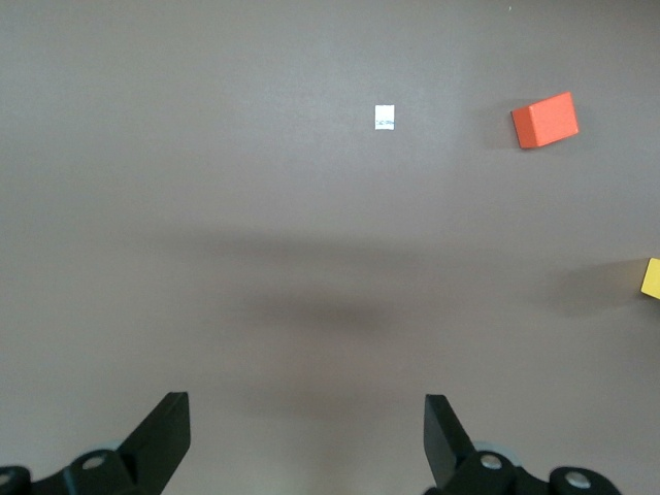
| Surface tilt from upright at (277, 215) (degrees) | 90 |
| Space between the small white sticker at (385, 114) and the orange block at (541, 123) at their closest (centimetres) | 14.4 |
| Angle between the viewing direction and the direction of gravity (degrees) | 12 |
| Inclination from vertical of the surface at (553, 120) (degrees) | 89 |
